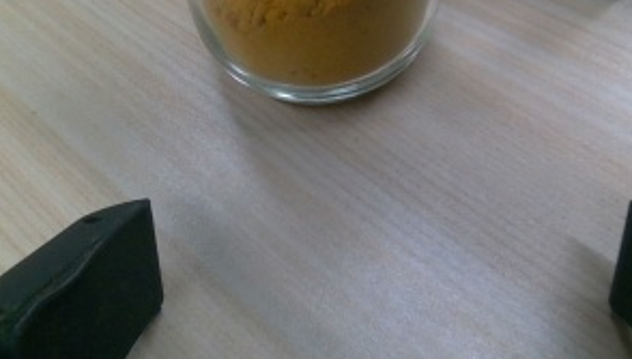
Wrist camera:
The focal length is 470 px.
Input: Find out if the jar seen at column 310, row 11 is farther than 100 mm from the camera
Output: Nope
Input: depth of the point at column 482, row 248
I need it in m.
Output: 0.097
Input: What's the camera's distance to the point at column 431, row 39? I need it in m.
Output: 0.123
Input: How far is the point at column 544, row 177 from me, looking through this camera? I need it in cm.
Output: 10.3
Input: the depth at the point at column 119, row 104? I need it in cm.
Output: 12.0
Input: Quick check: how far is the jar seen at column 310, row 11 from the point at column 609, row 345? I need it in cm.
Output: 8.5
